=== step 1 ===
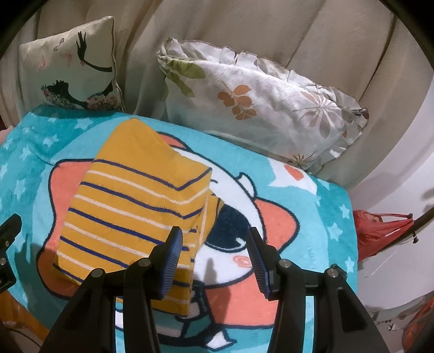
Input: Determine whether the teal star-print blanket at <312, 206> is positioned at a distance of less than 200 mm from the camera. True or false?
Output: false
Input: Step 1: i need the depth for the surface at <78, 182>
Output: 233 mm
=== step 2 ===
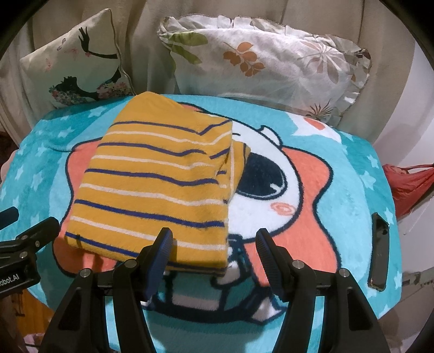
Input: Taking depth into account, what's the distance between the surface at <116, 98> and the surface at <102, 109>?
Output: 51 mm
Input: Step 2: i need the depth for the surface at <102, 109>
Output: 327 mm
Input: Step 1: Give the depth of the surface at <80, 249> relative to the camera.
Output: 145 mm
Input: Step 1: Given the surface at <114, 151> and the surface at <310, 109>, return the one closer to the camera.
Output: the surface at <114, 151>
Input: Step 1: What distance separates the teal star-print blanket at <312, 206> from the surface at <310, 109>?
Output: 225 mm
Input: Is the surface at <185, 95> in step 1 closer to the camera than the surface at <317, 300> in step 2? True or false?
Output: false
